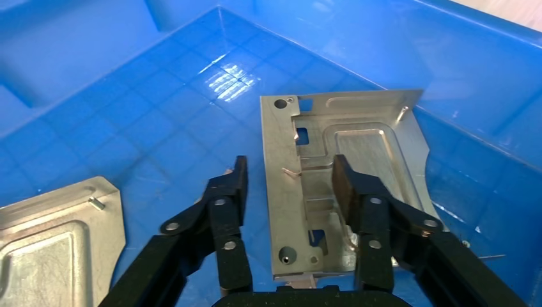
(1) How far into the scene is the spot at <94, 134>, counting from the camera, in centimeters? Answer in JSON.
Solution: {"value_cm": 32}
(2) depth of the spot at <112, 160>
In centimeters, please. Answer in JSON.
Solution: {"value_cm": 30}
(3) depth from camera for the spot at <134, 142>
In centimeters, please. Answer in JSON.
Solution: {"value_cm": 31}
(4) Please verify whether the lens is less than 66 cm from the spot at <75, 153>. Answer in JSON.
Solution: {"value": true}
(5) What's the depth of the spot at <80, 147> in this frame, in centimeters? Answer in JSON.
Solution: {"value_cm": 31}
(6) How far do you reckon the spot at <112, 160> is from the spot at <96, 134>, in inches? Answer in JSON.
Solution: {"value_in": 2}
